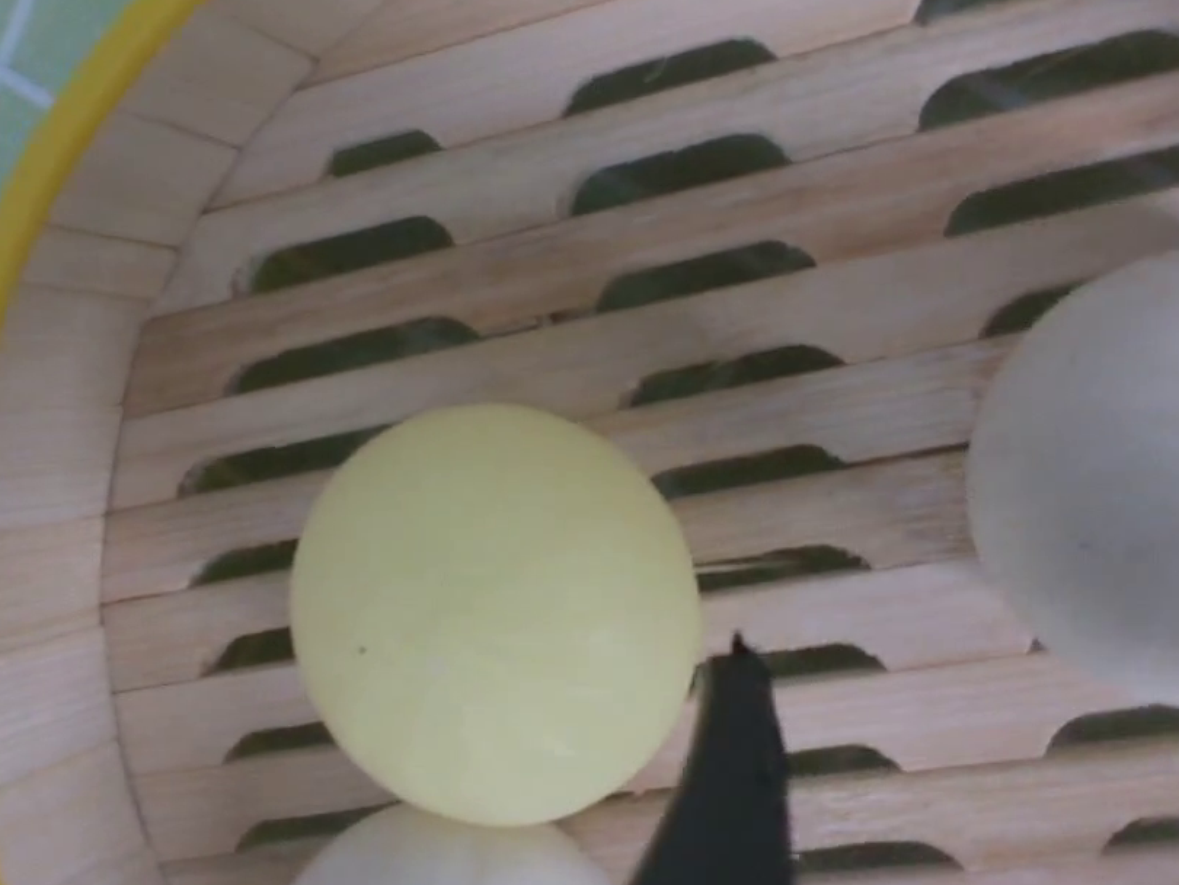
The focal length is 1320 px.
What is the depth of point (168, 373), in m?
0.204
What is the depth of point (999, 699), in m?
0.180
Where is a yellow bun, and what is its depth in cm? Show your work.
Location: (494, 584)
Opposite edges: (420, 805), (568, 422)
Size in the image = √((568 - 420)² + (805 - 422)²) = 411 px
Real size ≈ 5.2 cm
Distance = focal length · real size / size in the image = 1320 · 5.2 / 411 = 16.7 cm
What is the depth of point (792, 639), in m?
0.187
